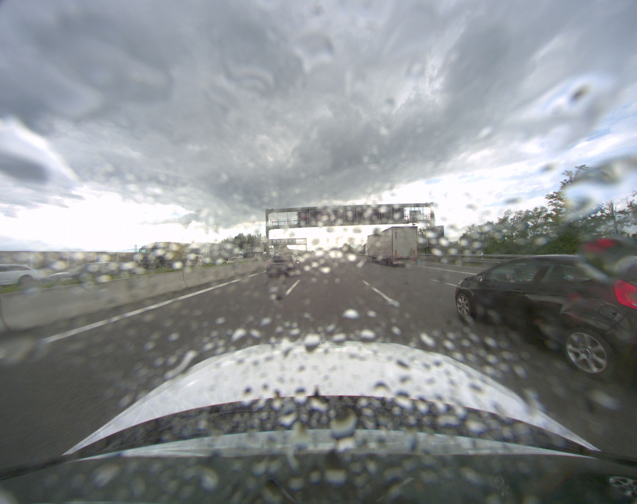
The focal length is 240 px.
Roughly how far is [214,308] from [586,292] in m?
7.59

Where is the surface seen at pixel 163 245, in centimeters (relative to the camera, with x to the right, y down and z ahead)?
(-2455, -69, 3663)

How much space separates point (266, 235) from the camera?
1436 inches

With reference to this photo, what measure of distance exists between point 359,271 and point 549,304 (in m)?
15.9

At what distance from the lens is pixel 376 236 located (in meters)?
31.6

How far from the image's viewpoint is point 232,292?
379 inches

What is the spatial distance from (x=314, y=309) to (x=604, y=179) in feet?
142

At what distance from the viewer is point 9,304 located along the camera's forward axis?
15.9ft

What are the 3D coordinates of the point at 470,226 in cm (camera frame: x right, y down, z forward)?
(3107, -510, 5013)

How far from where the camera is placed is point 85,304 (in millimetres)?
6338

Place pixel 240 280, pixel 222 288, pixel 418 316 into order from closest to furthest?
pixel 418 316, pixel 222 288, pixel 240 280

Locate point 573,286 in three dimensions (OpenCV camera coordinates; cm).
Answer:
(353, 50, 336)

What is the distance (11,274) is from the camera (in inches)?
610

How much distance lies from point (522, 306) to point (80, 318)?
9451 mm

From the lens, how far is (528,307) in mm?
3709

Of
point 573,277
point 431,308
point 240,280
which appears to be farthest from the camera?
point 240,280

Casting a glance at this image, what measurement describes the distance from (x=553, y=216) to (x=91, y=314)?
48445 millimetres

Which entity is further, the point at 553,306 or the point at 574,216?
the point at 574,216

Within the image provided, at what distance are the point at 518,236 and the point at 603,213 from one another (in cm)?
997

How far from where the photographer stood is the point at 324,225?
1428 inches

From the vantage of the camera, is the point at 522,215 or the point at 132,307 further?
the point at 522,215

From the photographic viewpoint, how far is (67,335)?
15.3ft

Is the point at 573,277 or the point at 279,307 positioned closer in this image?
the point at 573,277
